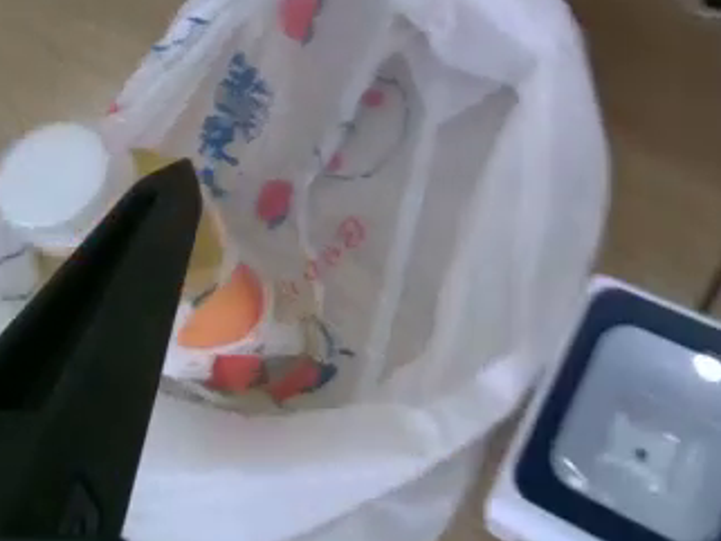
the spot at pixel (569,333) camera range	28.5 cm
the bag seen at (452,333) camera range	34.3 cm
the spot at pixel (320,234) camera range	40.0 cm
